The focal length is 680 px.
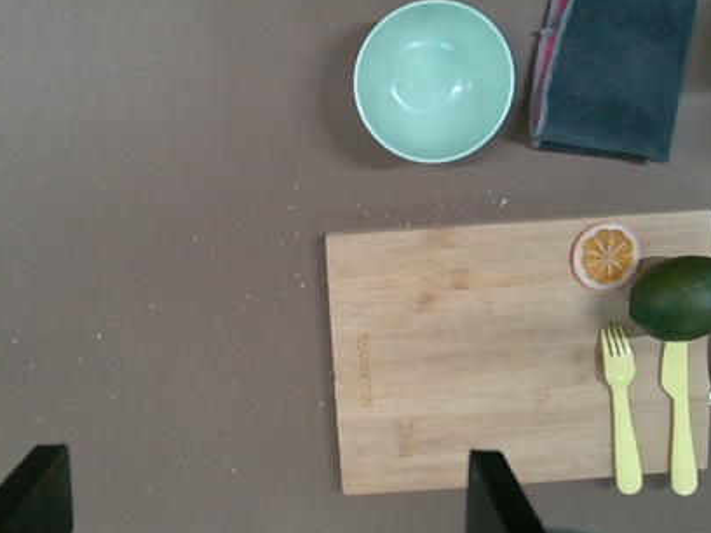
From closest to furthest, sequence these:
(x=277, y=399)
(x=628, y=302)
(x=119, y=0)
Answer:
(x=119, y=0)
(x=628, y=302)
(x=277, y=399)

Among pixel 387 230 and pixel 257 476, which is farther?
pixel 257 476

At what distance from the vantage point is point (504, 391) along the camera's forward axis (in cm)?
59.8

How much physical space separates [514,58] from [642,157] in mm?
131

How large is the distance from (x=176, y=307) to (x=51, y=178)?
151mm

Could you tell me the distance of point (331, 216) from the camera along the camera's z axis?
1.863 ft

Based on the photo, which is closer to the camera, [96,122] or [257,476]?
[96,122]

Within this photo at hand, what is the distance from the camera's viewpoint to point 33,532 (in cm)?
13.1

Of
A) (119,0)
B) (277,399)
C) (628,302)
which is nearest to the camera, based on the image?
(119,0)

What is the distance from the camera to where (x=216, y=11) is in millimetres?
522

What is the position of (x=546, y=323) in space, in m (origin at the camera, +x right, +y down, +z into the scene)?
(0.161, 0.047, 0.585)

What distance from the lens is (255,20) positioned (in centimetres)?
52.5

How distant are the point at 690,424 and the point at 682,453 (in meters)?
0.027

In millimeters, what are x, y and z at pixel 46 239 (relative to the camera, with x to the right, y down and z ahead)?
(-263, -23, 558)

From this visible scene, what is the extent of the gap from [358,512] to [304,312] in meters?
0.198

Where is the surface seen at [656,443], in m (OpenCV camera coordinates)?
(0.264, 0.155, 0.617)

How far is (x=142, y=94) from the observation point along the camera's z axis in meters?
0.534

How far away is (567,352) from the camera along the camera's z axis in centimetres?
59.2

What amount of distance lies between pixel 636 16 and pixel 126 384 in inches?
20.67

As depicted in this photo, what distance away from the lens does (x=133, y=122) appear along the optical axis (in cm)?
53.9

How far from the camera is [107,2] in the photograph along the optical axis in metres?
0.515

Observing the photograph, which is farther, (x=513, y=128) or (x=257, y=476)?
(x=257, y=476)

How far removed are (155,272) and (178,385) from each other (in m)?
0.104
